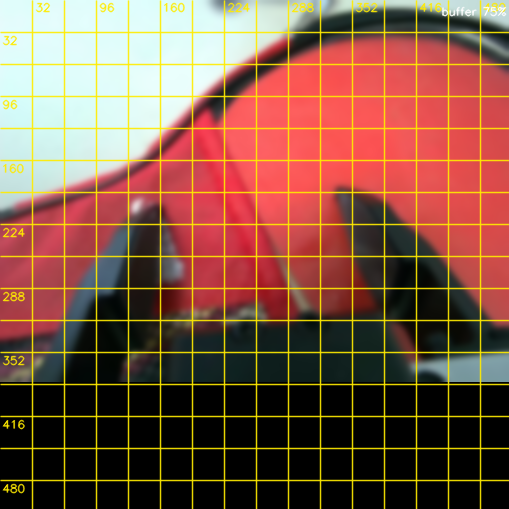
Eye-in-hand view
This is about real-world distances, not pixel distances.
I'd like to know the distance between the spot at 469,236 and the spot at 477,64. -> roughly 83 millimeters
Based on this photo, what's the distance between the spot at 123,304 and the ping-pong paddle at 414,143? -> Roughly 128 millimeters in a straight line.
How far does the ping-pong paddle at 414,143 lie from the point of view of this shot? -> Approximately 136 millimeters.
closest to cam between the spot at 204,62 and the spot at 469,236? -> The spot at 469,236, I think.
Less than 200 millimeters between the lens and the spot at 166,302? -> yes
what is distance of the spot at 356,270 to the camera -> It's roughly 121 millimeters from the lens.
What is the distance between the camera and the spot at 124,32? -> I'd estimate 171 millimeters.
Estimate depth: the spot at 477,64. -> About 146 millimeters from the camera.
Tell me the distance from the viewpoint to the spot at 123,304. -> Looks like 79 millimeters.
